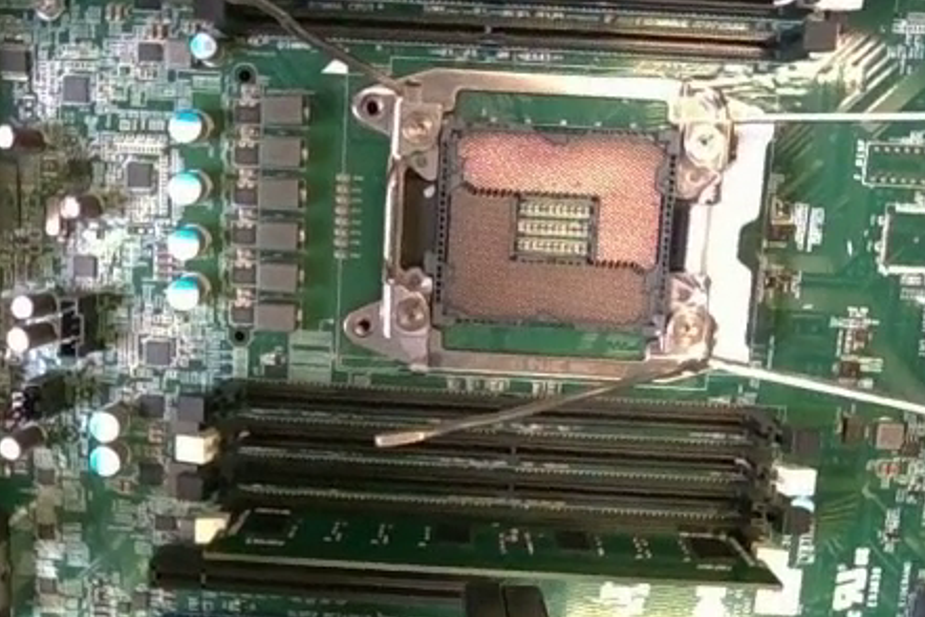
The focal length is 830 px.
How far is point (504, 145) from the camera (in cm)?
20.8
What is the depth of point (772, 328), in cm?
21.4
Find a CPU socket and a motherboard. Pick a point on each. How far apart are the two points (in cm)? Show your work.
CPU socket: pixel (554, 248), depth ~ 21.2 cm
Motherboard: pixel (351, 156), depth ~ 21.0 cm
Difference in the image plane ~ 5.7 cm
Depth difference = 21.2 - 21.0 = 0.2 cm
Total distance = sqrt(difference in the image plane**2 + depth difference**2) = sqrt(5.7**2 + 0.2**2) = 5.7 cm
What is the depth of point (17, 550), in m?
0.228
